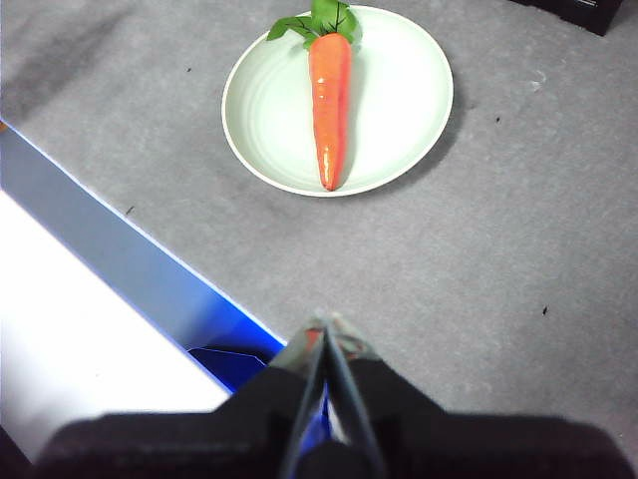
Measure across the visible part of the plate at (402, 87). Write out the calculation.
True size ≈ 19.7 cm
Opposite edges: (227, 140), (449, 70)
Size in pixels = √((449 − 227)² + (140 − 70)²) = 233 px
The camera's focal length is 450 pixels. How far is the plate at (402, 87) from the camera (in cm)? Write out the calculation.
Depth = focal length × true size ÷ size in pixels = 450 × 19.7 ÷ 233 = 38.0 cm
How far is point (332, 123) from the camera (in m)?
0.366
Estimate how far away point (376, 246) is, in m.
0.356
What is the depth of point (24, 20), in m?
0.516
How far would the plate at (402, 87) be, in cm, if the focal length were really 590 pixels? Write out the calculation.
Depth = focal length × true size ÷ size in pixels = 590 × 19.7 ÷ 233 = 49.9 cm
